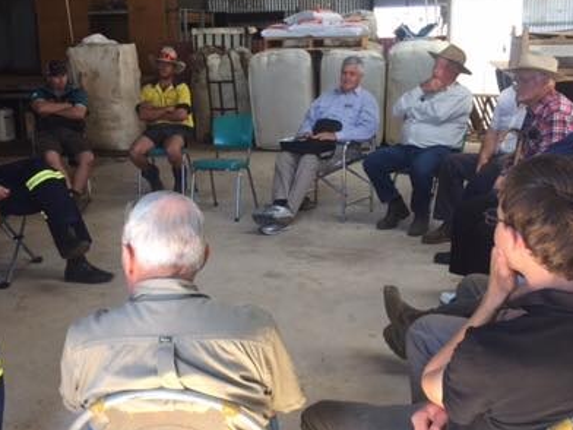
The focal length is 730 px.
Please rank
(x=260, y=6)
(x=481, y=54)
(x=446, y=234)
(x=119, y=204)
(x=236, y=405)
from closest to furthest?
1. (x=236, y=405)
2. (x=446, y=234)
3. (x=119, y=204)
4. (x=481, y=54)
5. (x=260, y=6)

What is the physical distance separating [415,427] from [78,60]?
270 inches

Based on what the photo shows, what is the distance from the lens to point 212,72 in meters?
8.11

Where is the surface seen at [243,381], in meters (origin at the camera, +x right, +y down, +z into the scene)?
(-0.09, 0.32, 1.43)

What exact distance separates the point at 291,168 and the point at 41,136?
1.94 m

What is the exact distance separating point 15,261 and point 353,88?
262 centimetres

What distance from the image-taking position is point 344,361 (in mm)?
3051

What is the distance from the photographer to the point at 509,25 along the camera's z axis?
10853mm

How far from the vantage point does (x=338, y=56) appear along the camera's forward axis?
7453mm

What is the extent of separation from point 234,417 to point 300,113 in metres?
6.43

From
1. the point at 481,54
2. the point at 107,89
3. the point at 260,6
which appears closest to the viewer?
the point at 107,89

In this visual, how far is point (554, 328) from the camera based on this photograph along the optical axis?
1335 millimetres

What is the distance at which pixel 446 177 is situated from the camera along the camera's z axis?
453 centimetres

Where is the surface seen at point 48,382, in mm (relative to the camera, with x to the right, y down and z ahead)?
(-950, 669, 2891)

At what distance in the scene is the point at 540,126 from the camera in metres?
3.84

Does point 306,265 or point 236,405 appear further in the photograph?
point 306,265

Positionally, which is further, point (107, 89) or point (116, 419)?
point (107, 89)

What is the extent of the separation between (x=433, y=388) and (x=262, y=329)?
379 mm

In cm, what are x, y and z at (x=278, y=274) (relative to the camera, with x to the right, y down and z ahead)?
(-5, 33, 412)

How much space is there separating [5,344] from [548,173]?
2604 millimetres

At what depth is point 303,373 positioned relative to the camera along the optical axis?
9.69 ft

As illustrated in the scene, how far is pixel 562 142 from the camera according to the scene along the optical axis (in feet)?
11.6

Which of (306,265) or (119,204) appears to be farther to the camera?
(119,204)
